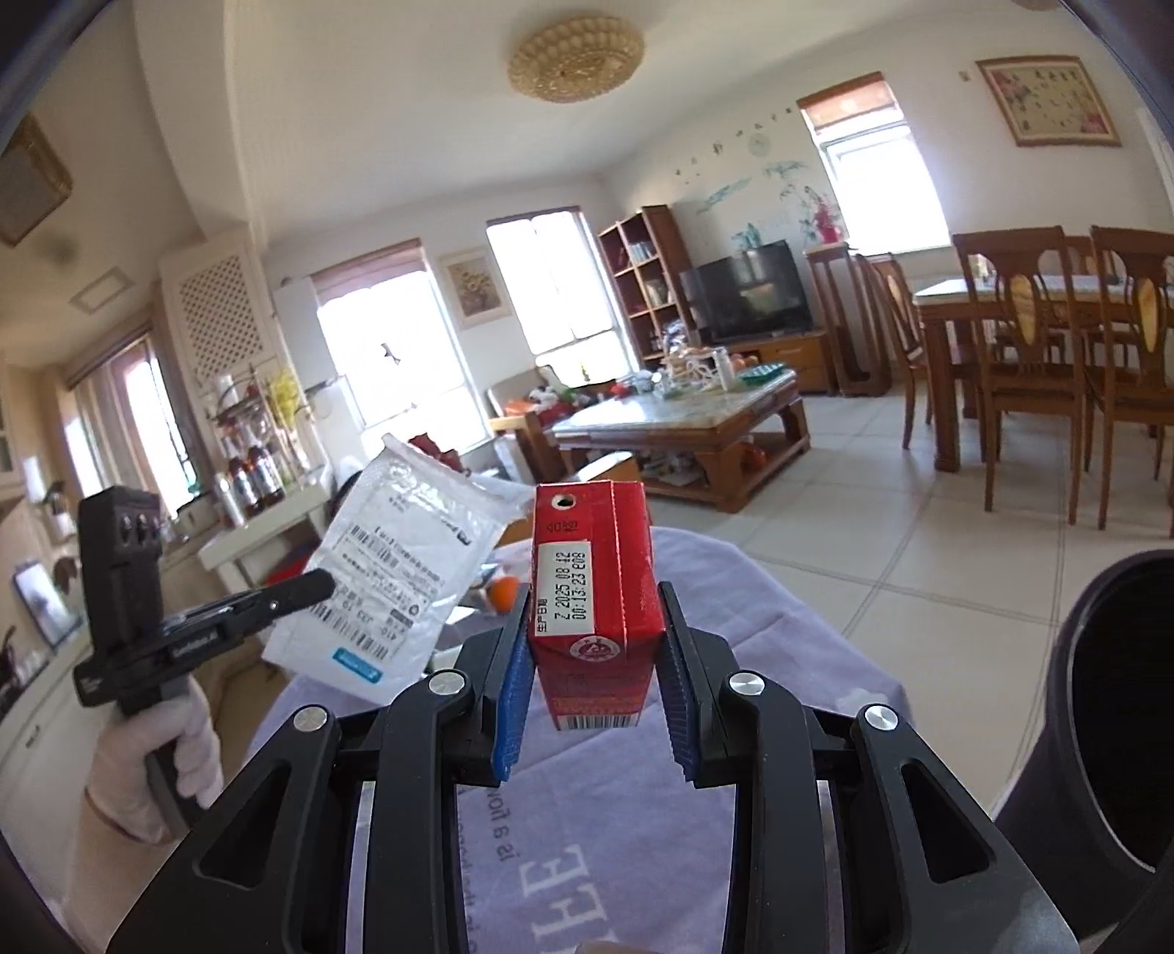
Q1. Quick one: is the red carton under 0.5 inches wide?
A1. no

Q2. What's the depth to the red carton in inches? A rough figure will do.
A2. 4

